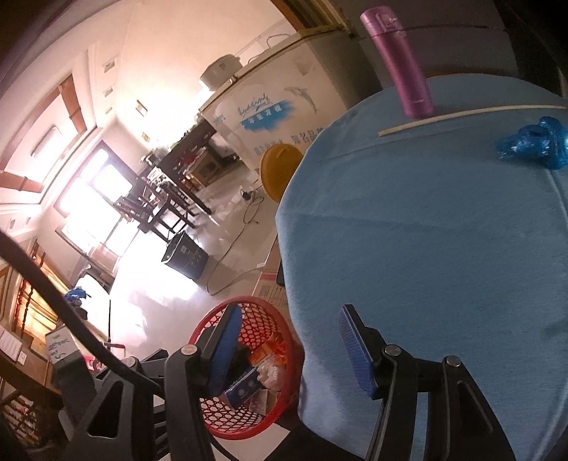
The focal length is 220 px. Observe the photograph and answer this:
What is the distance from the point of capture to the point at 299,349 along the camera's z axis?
0.250 meters

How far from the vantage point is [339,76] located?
735 millimetres

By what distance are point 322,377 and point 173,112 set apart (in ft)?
12.168

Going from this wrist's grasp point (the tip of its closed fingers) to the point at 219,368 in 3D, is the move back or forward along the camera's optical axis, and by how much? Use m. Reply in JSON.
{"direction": "back", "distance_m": 0.051}

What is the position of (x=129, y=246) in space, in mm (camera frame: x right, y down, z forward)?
(-3530, -101, 3975)

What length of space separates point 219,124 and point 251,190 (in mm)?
704

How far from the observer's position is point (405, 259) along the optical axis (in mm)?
180

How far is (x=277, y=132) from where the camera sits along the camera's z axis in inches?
46.92

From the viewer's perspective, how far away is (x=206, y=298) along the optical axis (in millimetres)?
1401

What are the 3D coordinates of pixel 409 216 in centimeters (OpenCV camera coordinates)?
(12.8, -3.7, 20.3)

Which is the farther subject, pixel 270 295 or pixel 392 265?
pixel 270 295

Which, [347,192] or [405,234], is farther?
[347,192]

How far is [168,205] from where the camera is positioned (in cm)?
216.9

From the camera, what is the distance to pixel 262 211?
1607 millimetres

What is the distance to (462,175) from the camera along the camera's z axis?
0.604ft

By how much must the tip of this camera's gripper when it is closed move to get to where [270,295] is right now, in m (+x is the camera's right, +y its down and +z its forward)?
(-0.040, 0.066, 0.372)

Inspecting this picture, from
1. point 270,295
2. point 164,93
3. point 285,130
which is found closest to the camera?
point 270,295

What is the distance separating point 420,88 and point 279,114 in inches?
38.81

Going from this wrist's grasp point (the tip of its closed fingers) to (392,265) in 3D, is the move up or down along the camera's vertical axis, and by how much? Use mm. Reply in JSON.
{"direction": "up", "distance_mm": 23}

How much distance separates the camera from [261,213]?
62.69 inches

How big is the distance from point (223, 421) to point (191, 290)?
145.6 cm

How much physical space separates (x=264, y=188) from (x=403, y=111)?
2.676ft

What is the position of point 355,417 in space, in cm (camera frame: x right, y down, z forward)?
(5.3, 12.8, 12.6)

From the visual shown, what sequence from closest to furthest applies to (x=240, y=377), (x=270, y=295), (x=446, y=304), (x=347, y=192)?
(x=446, y=304) → (x=347, y=192) → (x=240, y=377) → (x=270, y=295)

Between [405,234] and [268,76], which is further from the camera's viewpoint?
[268,76]

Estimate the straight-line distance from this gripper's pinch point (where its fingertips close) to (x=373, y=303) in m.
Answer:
0.088

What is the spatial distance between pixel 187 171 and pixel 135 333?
7.695 feet
